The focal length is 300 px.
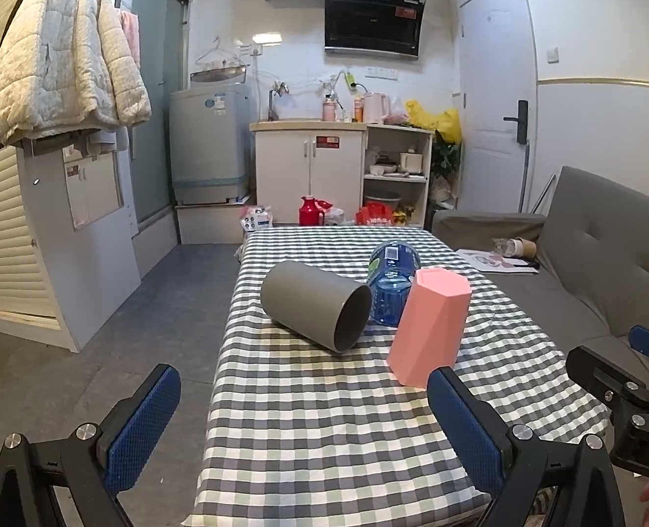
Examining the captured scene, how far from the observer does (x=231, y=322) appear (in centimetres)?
32.7

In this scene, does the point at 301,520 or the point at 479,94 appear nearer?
the point at 301,520

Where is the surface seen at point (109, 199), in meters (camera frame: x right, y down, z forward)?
(-0.996, -0.319, 1.133)

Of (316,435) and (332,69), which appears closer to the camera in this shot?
(316,435)

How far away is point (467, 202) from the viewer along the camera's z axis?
2033 millimetres

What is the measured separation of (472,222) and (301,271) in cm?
102.2

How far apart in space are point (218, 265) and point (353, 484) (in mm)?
1655

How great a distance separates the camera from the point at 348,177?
6.381 feet

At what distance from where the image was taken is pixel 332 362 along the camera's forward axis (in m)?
0.278

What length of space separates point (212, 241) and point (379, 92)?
1.702m

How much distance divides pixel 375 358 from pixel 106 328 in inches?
50.65

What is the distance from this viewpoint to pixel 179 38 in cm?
166.8

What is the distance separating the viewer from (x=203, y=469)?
16.4cm

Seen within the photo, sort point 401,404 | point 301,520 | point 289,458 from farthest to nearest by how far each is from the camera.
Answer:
point 401,404
point 289,458
point 301,520

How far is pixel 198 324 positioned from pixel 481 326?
1.103m

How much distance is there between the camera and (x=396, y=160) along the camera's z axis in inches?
83.62

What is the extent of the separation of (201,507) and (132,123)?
3.884 feet

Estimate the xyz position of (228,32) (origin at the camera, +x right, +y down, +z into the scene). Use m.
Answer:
(-0.717, -1.869, 1.799)

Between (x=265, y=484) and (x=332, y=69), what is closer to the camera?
(x=265, y=484)

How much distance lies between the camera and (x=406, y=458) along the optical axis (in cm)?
18.0

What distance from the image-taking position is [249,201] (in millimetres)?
1997

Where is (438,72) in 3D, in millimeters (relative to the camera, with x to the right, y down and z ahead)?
(947, -1555, 1963)

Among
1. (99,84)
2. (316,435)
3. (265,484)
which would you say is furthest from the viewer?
(99,84)
